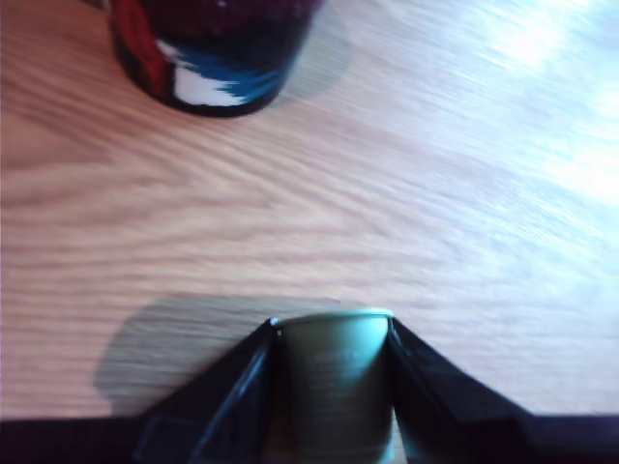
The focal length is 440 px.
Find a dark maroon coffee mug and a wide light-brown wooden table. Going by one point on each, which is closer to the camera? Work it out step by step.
Dark maroon coffee mug: at (213, 53), depth ≈ 13.6 cm
Wide light-brown wooden table: at (406, 193), depth ≈ 17.7 cm
Depths: 13.6 < 17.7
Closer: dark maroon coffee mug
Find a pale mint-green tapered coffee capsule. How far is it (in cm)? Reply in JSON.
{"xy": [334, 372], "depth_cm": 10.5}
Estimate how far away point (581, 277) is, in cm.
18.8
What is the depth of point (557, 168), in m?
0.22
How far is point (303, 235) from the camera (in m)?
0.15
